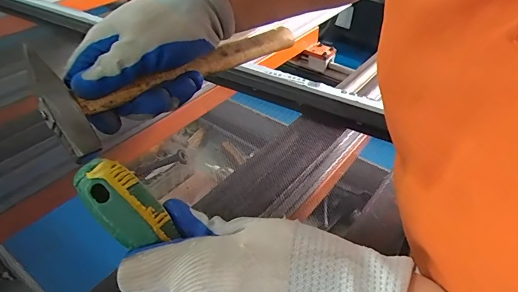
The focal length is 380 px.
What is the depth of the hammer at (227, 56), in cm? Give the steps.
Opposite edges: (27, 65), (293, 44)
Actual span parallel to the image plane ≈ 24.3 cm
Span in the image = √((293 - 27)² + (65 - 44)²) = 267 px
Depth = focal length × actual span / span in the image = 380 × 24.3 / 267 = 34.6 cm
